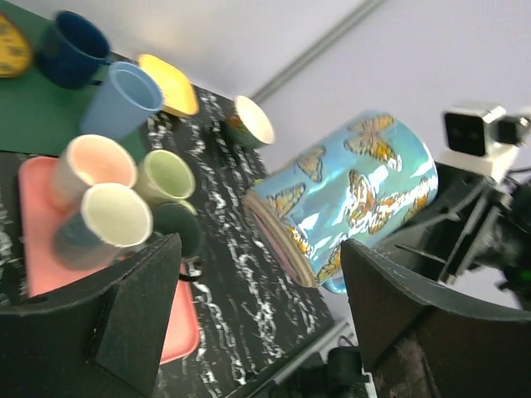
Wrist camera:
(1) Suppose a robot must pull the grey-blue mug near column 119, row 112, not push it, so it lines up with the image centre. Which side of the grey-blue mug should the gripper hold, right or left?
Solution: Right
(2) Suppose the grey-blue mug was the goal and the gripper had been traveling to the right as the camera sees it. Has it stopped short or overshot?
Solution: Overshot
